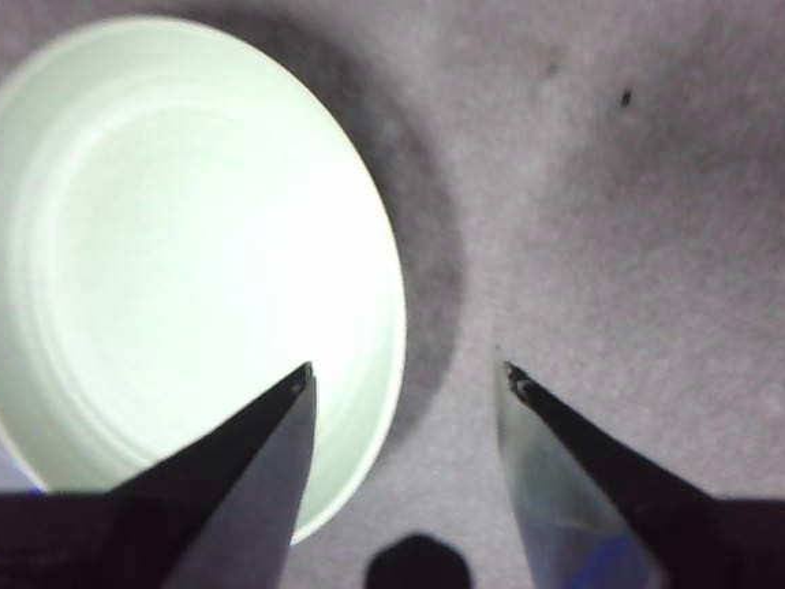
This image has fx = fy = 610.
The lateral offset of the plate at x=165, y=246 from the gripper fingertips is 9.6 centimeters left.
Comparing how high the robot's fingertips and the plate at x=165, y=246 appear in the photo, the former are lower.
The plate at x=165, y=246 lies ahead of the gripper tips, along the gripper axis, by 11.6 centimeters.
